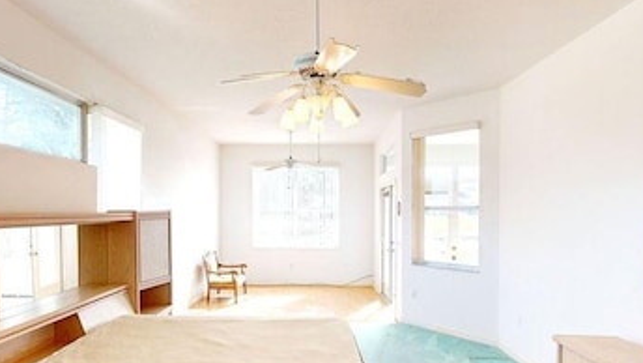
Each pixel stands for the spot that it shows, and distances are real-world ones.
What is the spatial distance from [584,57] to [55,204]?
3.84m

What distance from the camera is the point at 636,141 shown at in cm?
276

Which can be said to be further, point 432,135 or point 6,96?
point 432,135

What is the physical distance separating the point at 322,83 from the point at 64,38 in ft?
7.19

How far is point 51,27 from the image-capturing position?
309cm

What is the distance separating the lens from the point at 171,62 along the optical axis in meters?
3.81

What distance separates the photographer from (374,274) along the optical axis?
8206mm

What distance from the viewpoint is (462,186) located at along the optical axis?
516 centimetres

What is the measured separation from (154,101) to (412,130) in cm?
307

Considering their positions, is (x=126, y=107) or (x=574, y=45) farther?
(x=126, y=107)

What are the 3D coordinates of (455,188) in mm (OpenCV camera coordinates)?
(1550, 102, 5241)

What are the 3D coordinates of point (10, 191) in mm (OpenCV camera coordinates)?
(-1794, 68, 2475)

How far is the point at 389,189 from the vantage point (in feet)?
22.4

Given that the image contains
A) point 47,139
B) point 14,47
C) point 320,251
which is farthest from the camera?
point 320,251

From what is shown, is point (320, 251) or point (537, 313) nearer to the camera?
point (537, 313)

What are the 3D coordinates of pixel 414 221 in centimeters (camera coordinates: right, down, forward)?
(114, 52, 551)

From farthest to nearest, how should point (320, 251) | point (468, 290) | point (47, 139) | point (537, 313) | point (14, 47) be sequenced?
point (320, 251), point (468, 290), point (537, 313), point (47, 139), point (14, 47)

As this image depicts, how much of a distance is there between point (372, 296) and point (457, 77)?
421 cm

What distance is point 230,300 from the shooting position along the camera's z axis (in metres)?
6.85

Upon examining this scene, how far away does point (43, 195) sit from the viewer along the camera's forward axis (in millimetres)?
2778

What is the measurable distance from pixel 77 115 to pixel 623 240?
4.11 metres

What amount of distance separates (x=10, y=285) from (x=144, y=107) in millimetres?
2642

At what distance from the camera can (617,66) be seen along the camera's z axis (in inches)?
116
